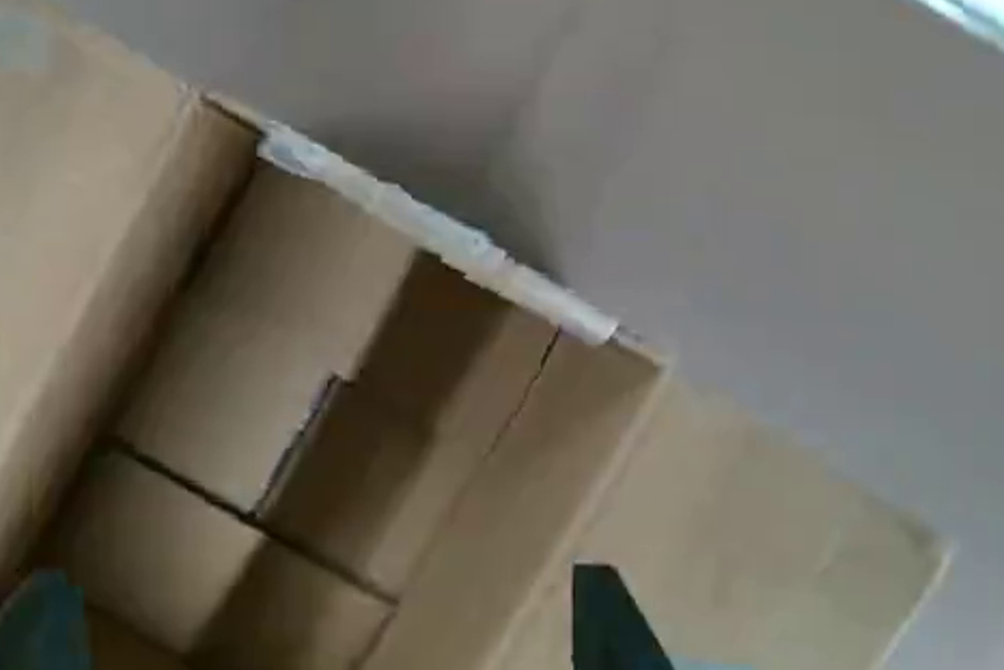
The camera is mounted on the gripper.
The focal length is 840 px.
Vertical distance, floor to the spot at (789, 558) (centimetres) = 21.1
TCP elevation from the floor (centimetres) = 39.0
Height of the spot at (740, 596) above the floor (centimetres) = 21.0
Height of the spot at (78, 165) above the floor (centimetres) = 22.4
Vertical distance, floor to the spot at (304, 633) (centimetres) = 0.0
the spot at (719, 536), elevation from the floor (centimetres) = 20.8
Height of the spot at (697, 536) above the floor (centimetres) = 20.7
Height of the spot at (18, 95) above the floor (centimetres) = 22.6
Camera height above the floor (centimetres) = 54.0
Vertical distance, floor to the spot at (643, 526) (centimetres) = 20.4
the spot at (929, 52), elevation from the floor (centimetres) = 0.0
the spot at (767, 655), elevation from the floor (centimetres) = 21.1
